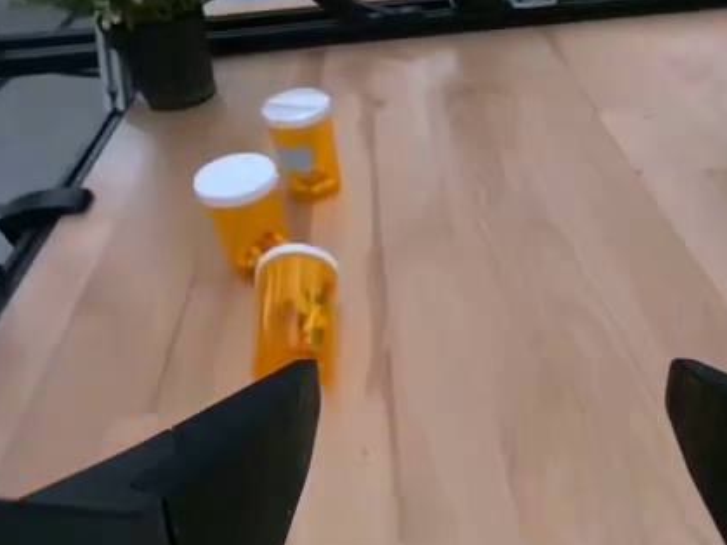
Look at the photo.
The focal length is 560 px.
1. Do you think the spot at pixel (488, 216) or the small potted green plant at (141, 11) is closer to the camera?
The spot at pixel (488, 216) is closest.
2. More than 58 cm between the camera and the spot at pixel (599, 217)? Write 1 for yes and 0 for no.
0
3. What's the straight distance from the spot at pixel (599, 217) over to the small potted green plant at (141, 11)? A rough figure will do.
I get 37 cm.
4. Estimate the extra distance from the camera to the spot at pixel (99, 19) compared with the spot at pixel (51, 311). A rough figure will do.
About 9 cm further away.
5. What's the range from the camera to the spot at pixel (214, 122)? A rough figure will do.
The camera is 52 cm from the spot at pixel (214, 122).
